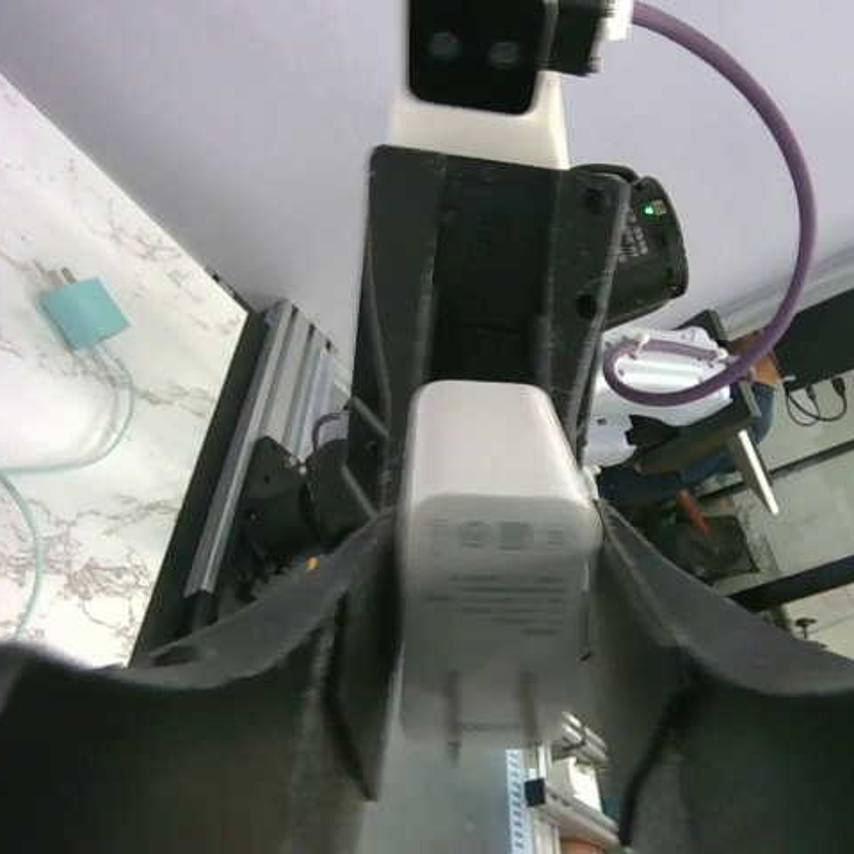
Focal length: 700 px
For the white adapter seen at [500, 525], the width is 3.1 centimeters.
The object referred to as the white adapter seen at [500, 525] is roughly 7.3 centimeters long.
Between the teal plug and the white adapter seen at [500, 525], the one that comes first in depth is the white adapter.
